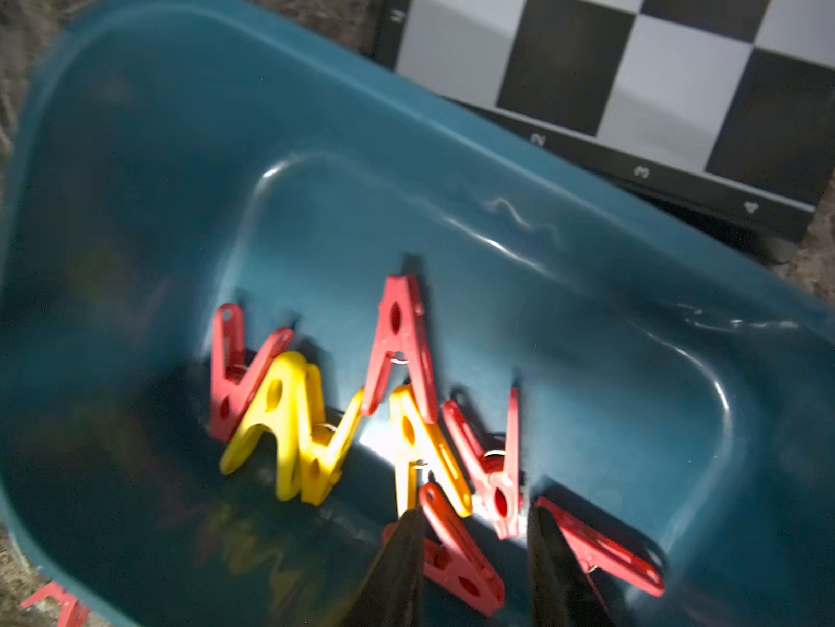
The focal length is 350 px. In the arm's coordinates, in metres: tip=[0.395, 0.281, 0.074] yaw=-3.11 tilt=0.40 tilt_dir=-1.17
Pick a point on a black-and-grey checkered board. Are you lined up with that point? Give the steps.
Black-and-grey checkered board: pixel (703, 99)
Where the gripper would land: (490, 438)
Gap right in the image ≈ 0.061 m
Gap up in the image ≈ 0.108 m
Image right, in the arm's axes = (cos(yaw), sin(yaw)) = (cos(-3.11), sin(-3.11)) = (-1.000, -0.032)
Image up, in the arm's axes = (-sin(yaw), cos(yaw)) = (0.032, -1.000)
Move = gap right * image right + gap up * image up = 0.061 * (-1.000, -0.032) + 0.108 * (0.032, -1.000) = (-0.058, -0.110) m
Goal = tip + move = (0.395, 0.281) + (-0.058, -0.110) = (0.337, 0.171) m
Length of the move = sqrt((-0.058)^2 + (-0.110)^2) = 0.124 m
Lined up (within 0.02 m)? 0.124 >= 0.02, so no
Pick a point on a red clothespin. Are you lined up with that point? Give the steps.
Red clothespin: pixel (494, 471)
Where the gripper would land: (490, 438)
Gap right in the image ≈ 0.002 m
Gap up in the image ≈ -0.012 m
Image right, in the arm's axes = (cos(yaw), sin(yaw)) = (cos(-3.11), sin(-3.11)) = (-1.000, -0.032)
Image up, in the arm's axes = (-sin(yaw), cos(yaw)) = (0.032, -1.000)
Move = gap right * image right + gap up * image up = 0.002 * (-1.000, -0.032) + (-0.012) * (0.032, -1.000) = (-0.002, 0.012) m
Goal = tip + move = (0.395, 0.281) + (-0.002, 0.012) = (0.393, 0.293) m
Length of the move = sqrt((-0.002)^2 + 0.012^2) = 0.012 m
Lined up (within 0.02 m)? 0.012 < 0.02, so yes
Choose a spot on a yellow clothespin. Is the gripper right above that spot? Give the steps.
Yellow clothespin: pixel (421, 442)
Where the gripper would land: (490, 438)
Gap right in the image ≈ -0.027 m
Gap up in the image ≈ 0.000 m
Image right, in the arm's axes = (cos(yaw), sin(yaw)) = (cos(-3.11), sin(-3.11)) = (-1.000, -0.032)
Image up, in the arm's axes = (-sin(yaw), cos(yaw)) = (0.032, -1.000)
Move = gap right * image right + gap up * image up = -0.027 * (-1.000, -0.032) + 0.000 * (0.032, -1.000) = (0.027, 0.001) m
Goal = tip + move = (0.395, 0.281) + (0.027, 0.001) = (0.422, 0.282) m
Length of the move = sqrt(0.027^2 + 0.001^2) = 0.027 m
Lined up (within 0.02 m)? 0.027 >= 0.02, so no
